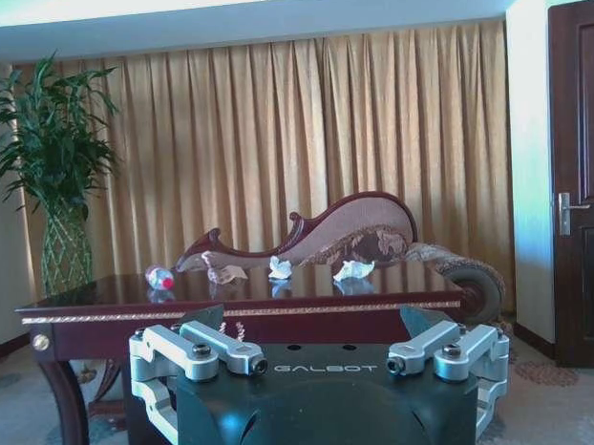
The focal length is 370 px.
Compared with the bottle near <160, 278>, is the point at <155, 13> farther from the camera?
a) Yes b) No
a) Yes
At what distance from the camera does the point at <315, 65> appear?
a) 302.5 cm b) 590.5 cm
a) 302.5 cm
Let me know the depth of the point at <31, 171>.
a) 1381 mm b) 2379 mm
b) 2379 mm
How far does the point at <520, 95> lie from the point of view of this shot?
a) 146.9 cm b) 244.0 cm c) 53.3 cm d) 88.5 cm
b) 244.0 cm
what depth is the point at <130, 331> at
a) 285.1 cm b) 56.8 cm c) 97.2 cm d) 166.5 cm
c) 97.2 cm
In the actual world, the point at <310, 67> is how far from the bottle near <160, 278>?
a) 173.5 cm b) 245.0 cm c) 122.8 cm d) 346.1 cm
b) 245.0 cm
